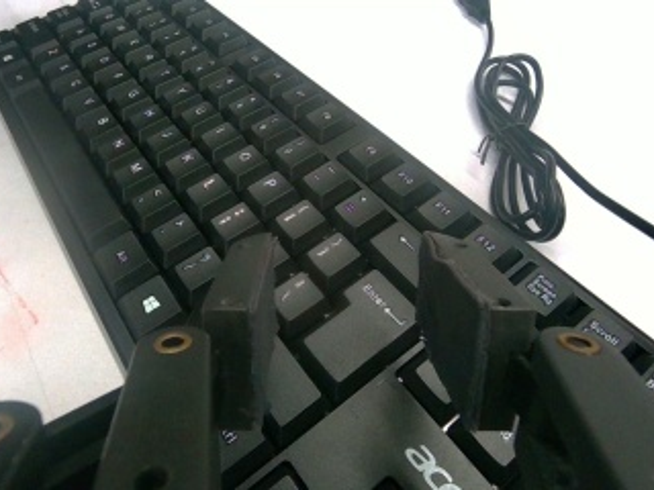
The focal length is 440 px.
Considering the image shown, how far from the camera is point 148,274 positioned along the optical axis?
0.15 meters

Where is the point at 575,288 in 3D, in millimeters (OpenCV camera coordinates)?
(75, 13, 137)

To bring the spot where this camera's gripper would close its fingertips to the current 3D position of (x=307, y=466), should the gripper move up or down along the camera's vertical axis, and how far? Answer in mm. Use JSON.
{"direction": "down", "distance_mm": 48}

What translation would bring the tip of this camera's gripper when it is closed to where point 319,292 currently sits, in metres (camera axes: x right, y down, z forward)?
(-0.006, 0.006, 0.025)

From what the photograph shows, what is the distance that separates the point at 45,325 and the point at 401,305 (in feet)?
0.41

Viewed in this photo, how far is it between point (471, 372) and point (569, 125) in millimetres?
185

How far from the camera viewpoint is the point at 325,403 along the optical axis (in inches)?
4.84

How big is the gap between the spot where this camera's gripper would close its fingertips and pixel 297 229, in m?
0.04

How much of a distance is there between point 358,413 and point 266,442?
26mm

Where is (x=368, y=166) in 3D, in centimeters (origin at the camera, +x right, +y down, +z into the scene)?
(1.5, -2.9, 16.7)

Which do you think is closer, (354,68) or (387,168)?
(387,168)

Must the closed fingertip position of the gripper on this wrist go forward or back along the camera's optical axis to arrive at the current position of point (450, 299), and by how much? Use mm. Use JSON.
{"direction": "back", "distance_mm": 28}

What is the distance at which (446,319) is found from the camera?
0.09 metres

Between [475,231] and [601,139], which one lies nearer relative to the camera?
[475,231]

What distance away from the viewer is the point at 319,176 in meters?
0.17

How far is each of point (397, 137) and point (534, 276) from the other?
100 millimetres

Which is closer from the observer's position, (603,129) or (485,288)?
(485,288)

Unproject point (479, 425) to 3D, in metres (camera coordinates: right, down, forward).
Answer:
(0.026, 0.031, 0.077)

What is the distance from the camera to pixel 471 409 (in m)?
0.08

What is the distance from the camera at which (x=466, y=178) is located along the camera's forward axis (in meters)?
0.20

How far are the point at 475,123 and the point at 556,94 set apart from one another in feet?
0.17

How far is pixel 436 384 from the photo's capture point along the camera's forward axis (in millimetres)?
121

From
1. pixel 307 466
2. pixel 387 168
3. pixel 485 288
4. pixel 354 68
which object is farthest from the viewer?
pixel 354 68

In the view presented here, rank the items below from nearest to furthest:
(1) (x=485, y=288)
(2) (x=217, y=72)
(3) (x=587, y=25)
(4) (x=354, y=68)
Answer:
(1) (x=485, y=288) < (2) (x=217, y=72) < (4) (x=354, y=68) < (3) (x=587, y=25)

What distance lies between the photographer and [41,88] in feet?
0.69

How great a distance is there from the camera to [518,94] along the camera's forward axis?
22.2 centimetres

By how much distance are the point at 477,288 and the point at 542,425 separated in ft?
0.07
